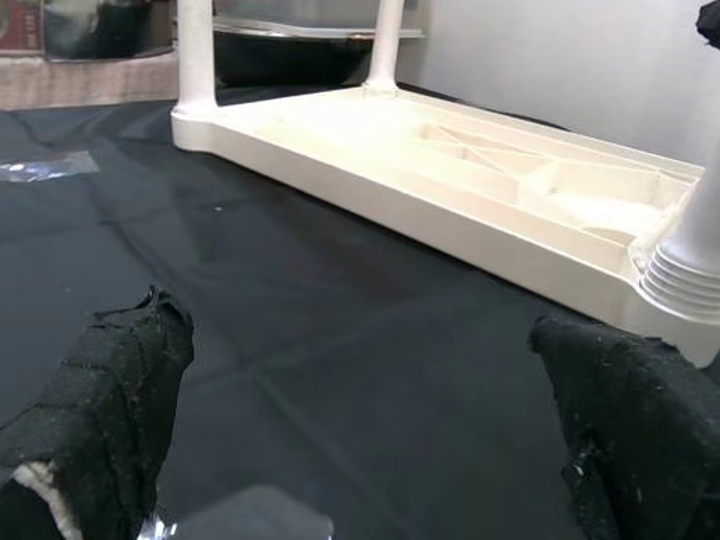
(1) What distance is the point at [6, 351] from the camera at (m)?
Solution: Depth: 0.277 metres.
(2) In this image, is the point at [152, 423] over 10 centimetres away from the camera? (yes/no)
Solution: no
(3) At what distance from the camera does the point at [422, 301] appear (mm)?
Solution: Maybe 369 millimetres.
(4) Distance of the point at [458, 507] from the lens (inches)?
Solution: Looks like 9.0 inches.
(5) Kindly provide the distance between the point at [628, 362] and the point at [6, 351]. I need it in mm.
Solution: About 294 millimetres, straight-line.
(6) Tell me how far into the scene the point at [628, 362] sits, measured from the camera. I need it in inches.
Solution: Roughly 3.2 inches from the viewpoint.
